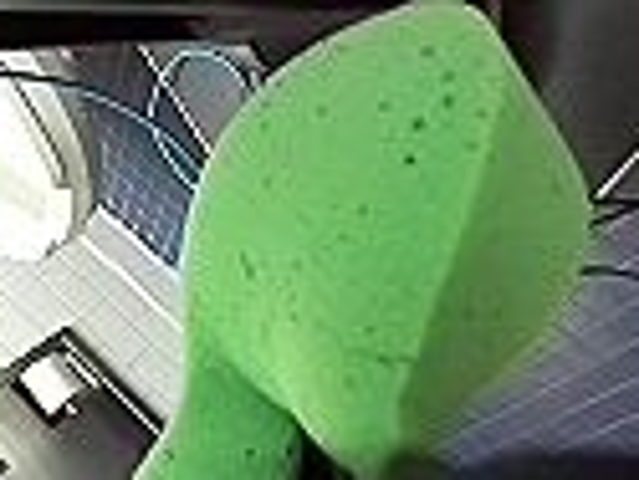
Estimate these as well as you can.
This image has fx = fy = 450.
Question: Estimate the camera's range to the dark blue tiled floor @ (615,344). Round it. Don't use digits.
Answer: Seventy-three centimetres.

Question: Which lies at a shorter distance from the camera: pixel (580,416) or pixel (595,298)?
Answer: Pixel (595,298).

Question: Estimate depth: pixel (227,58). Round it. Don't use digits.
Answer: Forty-six centimetres.

